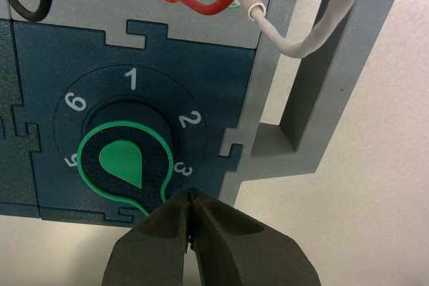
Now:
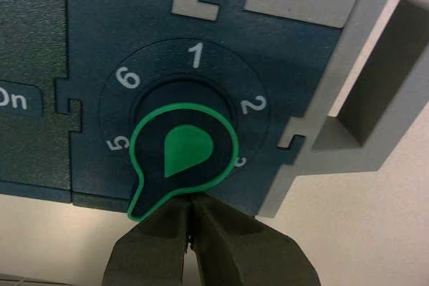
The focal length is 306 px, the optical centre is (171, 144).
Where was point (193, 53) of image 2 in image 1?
[129, 77]
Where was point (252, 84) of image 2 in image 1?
[185, 101]
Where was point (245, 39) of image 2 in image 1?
[172, 62]
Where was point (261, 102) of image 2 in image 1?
[196, 117]
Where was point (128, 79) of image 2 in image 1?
[76, 102]
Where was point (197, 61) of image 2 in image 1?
[134, 84]
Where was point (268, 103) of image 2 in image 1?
[202, 117]
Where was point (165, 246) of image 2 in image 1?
on the gripper
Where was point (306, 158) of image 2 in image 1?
[247, 164]
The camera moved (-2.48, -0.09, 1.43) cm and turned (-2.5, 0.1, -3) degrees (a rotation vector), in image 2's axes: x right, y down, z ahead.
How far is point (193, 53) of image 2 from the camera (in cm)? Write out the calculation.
Same point in image 1: (129, 77)
Lens distortion: small
Corrected for the turn = (129, 77) rotated by (2.5, -0.1, 3) degrees = (132, 61)
Disparity in x = 132 - 193 = -61 px
Pixels from centre = 132 - 171 = -39 px
Depth = (focal length * move right - pixels from centre * move ahead) / disparity = (306 * (-2.48) - (-39) * 1.43) / (-61) = (-758.88 - (-55.77)) / (-61) = -703.11 / (-61) = 11.5 cm
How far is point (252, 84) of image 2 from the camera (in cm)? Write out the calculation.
Same point in image 1: (185, 101)
Lens distortion: small
Corrected for the turn = (185, 101) rotated by (2.5, -0.1, 3) degrees = (187, 88)
Disparity in x = 187 - 252 = -65 px
Pixels from centre = 187 - 171 = 16 px
Depth = (focal length * move right - pixels from centre * move ahead) / disparity = (306 * (-2.48) - 16 * 1.43) / (-65) = (-758.88 - 22.88) / (-65) = -781.76 / (-65) = 12.0 cm
